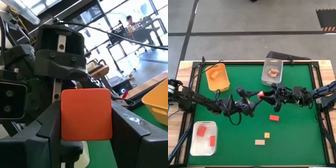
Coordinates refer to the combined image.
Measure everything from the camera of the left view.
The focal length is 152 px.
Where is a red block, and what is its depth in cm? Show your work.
Pixel: (86, 114)
Edges: (85, 88), (87, 140)
Size in the image = sqrt((87 - 85)^2 + (140 - 88)^2) = 52 px
Real size: about 3.1 cm
Depth = focal length * real size / size in the image = 152 * 3.1 / 52 = 9.1 cm
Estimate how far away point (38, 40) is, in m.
0.187
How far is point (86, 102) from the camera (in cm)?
9.1
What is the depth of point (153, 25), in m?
3.646
